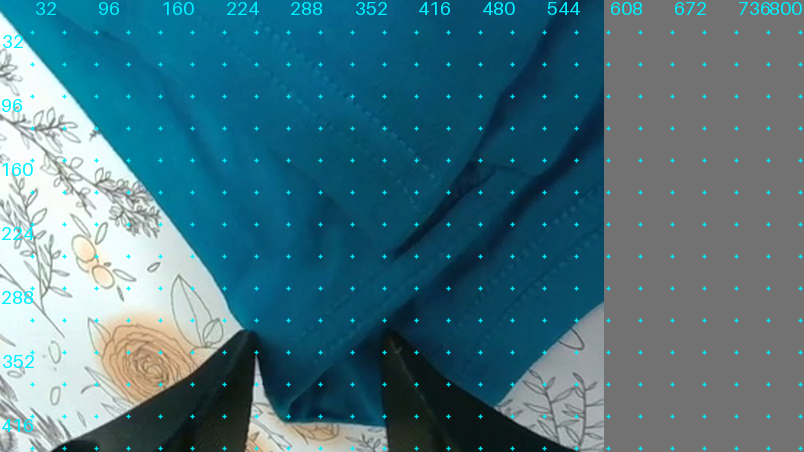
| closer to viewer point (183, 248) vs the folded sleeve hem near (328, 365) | the folded sleeve hem near (328, 365) |
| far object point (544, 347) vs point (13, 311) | point (13, 311) |
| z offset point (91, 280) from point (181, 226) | 3.6 cm |
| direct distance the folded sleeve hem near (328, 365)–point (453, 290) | 3.5 cm |
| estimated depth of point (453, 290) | 13.2 cm |
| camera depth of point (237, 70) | 11.9 cm |
